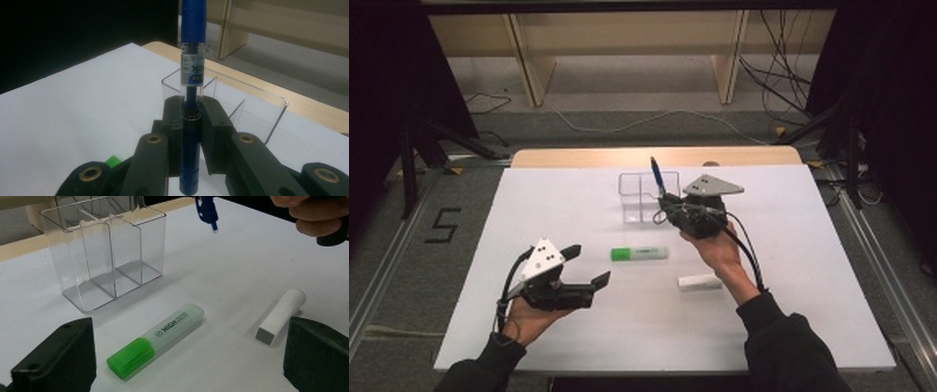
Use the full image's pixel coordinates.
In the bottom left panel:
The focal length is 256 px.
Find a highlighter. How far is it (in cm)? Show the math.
Position in the image: (156, 340)
Edge pixels: (149, 330), (165, 351)
Size in the image = sqrt((165 - 149)**2 + (351 - 330)**2) = 26 px
Real size ~ 2.7 cm
Distance = focal length * real size / size in the image = 256 * 2.7 / 26 = 26.6 cm
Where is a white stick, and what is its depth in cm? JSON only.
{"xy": [281, 316], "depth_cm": 27.6}
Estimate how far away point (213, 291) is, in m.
0.34
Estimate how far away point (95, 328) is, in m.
0.28
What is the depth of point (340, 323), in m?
0.30
